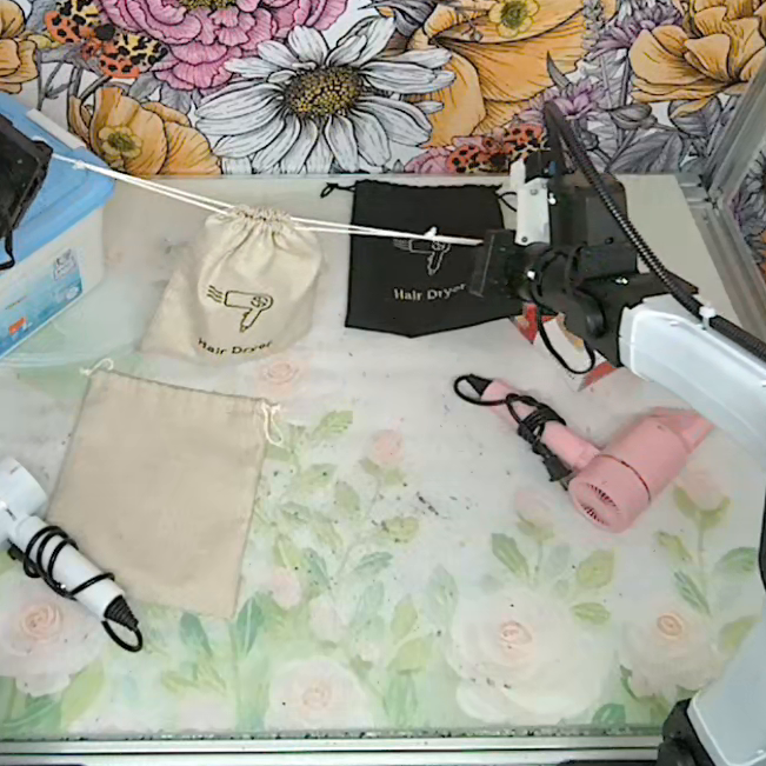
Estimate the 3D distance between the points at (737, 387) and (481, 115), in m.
0.702
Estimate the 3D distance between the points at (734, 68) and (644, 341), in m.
0.669
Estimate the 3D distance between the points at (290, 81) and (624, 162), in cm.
50.3
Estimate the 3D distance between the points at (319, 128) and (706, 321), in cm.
69.0
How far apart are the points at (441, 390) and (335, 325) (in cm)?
14.9
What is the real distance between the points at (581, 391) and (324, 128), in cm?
48.0
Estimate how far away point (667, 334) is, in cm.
63.6
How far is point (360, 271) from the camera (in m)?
1.139
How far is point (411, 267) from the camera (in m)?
1.143
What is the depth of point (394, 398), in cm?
102.7
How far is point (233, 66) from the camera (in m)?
1.148
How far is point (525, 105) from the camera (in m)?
1.194
